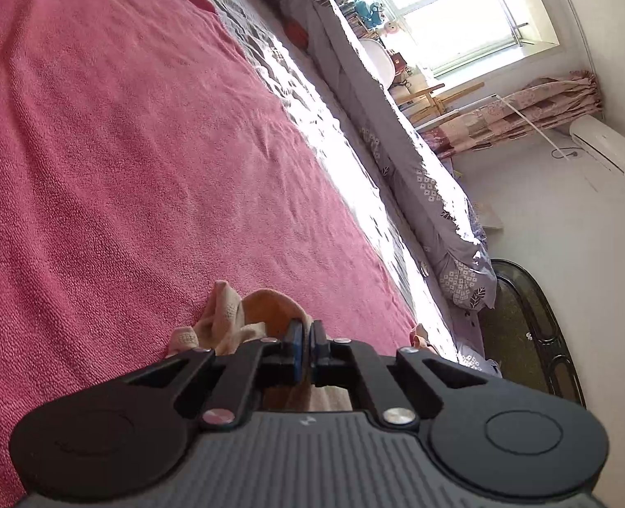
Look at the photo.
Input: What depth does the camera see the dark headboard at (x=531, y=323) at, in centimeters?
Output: about 124.4 cm
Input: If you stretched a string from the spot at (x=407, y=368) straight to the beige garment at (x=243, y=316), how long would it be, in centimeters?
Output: about 10.4 cm
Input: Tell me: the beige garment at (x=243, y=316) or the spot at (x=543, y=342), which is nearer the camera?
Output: the beige garment at (x=243, y=316)
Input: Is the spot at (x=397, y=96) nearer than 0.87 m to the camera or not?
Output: nope
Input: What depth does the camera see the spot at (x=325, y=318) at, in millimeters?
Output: about 305 mm
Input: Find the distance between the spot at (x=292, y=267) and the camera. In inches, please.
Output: about 11.4 in
